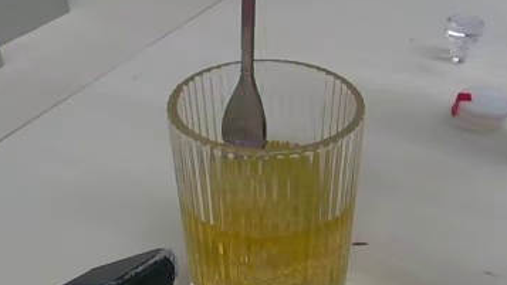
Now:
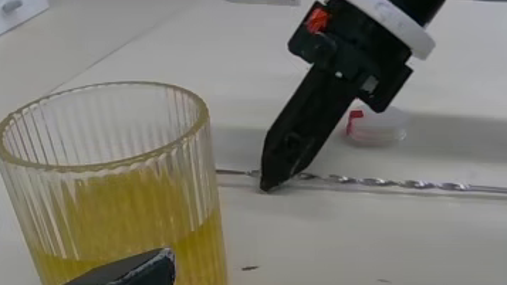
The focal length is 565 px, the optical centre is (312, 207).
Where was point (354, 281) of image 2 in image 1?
[460, 269]
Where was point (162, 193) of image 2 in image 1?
[318, 177]
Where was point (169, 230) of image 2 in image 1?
[317, 211]
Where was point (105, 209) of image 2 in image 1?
[267, 187]
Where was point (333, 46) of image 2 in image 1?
moved
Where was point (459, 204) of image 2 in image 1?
out of view
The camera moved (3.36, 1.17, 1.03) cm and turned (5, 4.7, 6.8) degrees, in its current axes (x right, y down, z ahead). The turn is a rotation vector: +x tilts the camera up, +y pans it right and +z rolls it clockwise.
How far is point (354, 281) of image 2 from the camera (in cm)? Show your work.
Same point in image 1: (460, 269)
Lens distortion: small
With the camera's turn undone = (460, 269) rotated by (-5, -4.7, -6.8) degrees = (422, 303)
Disparity in x = 422 - 354 = 68 px
Pixels from centre = 422 - 312 = 110 px
Depth = (focal length * move right - pixels from centre * move ahead) / disparity = (565 * 3.36 - 110 * 1.03) / 68 = (1898.4 - 113.3) / 68 = 1785.1 / 68 = 26.3 cm
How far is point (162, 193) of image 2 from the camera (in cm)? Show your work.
Same point in image 1: (318, 177)
Lens distortion: small
With the camera's turn undone = (318, 177) rotated by (-5, -4.7, -6.8) degrees = (271, 228)
Disparity in x = 271 - 162 = 109 px
Pixels from centre = 271 - 312 = -41 px
Depth = (focal length * move right - pixels from centre * move ahead) / disparity = (565 * 3.36 - (-41) * 1.03) / 109 = (1898.4 - (-42.23)) / 109 = 1940.63 / 109 = 17.8 cm
